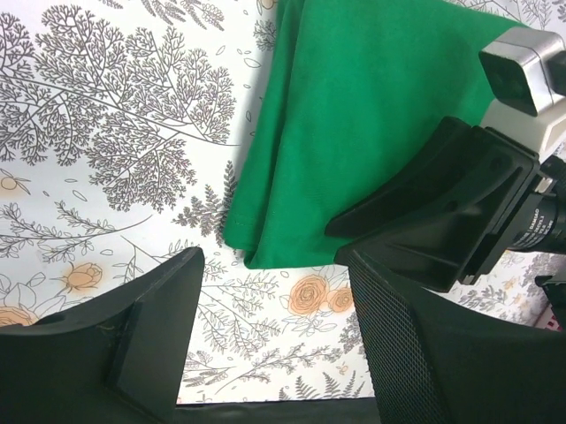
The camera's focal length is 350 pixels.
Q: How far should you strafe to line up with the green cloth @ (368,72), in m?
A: 0.059 m right
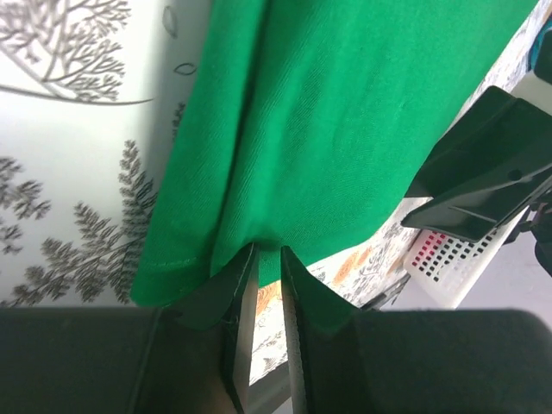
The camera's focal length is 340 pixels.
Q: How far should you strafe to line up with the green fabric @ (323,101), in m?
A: 0.020 m right
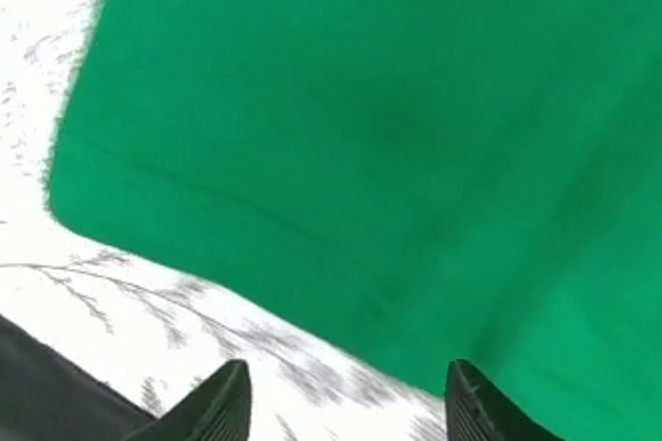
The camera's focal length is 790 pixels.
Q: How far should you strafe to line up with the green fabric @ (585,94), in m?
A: 0.055 m right
